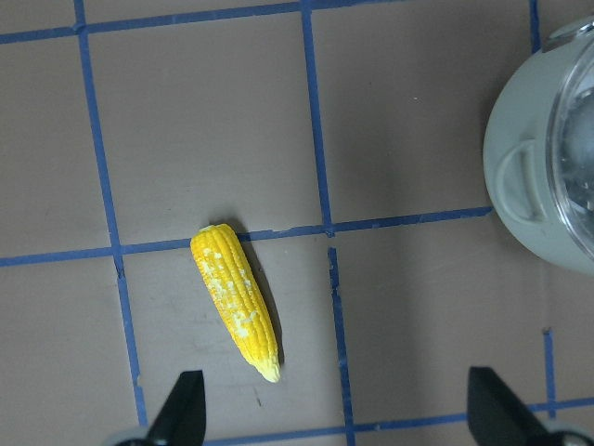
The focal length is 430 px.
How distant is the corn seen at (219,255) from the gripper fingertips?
The corn seen at (219,255) is 0.298 metres away.

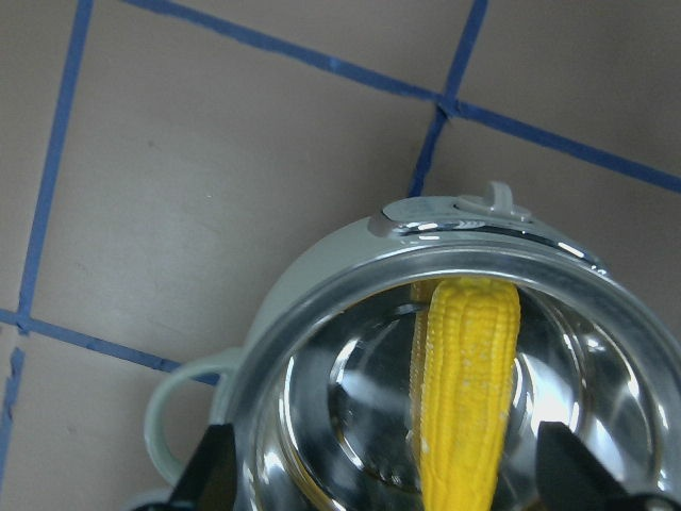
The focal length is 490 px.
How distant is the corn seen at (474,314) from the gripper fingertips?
The corn seen at (474,314) is 0.110 metres away.

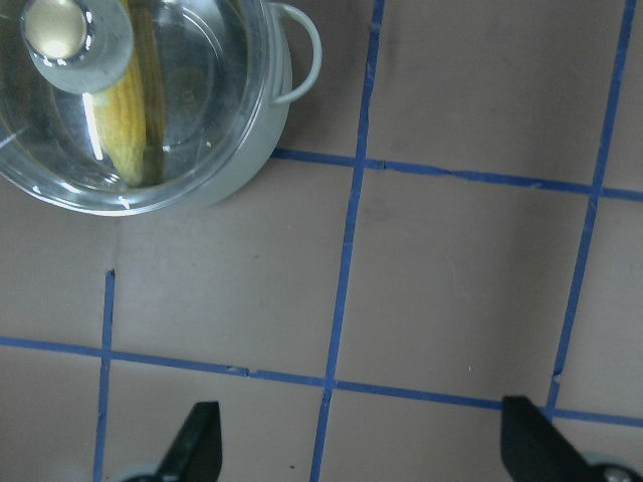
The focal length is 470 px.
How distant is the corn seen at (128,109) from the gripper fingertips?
The corn seen at (128,109) is 0.334 metres away.

